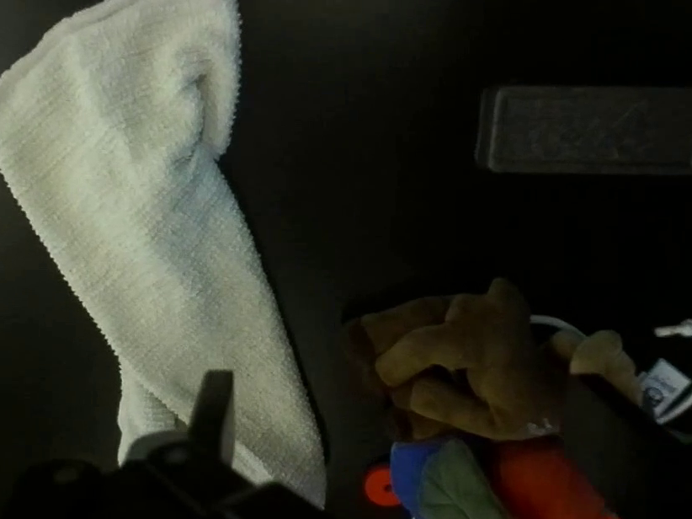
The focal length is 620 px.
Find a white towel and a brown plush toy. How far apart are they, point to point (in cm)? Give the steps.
White towel: at (103, 116), depth ≈ 36.1 cm
Brown plush toy: at (466, 373), depth ≈ 38.3 cm
Difference across the image ≈ 26.7 cm
Depth difference = 38.3 - 36.1 = 2.2 cm
Total distance = sqrt(difference across the image^2 + depth difference^2) = sqrt(26.7^2 + 2.2^2) = 26.8 cm
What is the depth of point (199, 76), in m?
0.36
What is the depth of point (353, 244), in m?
0.41
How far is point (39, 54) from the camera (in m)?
0.36
